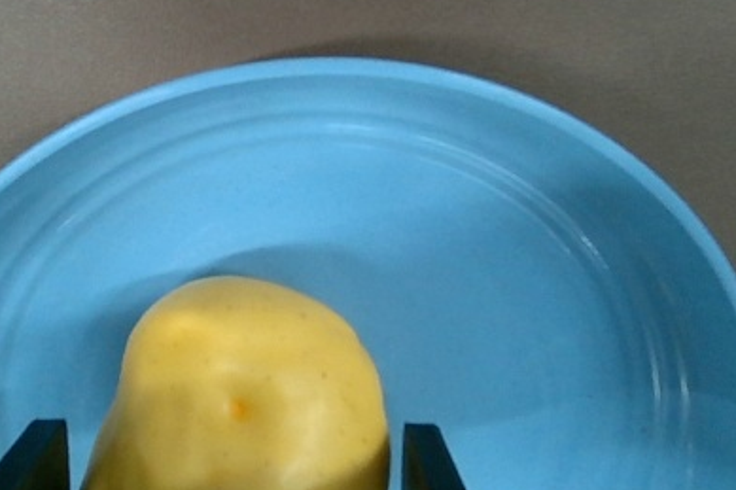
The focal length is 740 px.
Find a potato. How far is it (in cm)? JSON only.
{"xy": [237, 439], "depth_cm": 13.0}
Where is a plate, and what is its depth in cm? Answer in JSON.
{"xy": [549, 279], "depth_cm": 16.4}
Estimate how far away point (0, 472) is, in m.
0.13
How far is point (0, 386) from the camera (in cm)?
16.8
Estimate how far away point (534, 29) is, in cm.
15.7
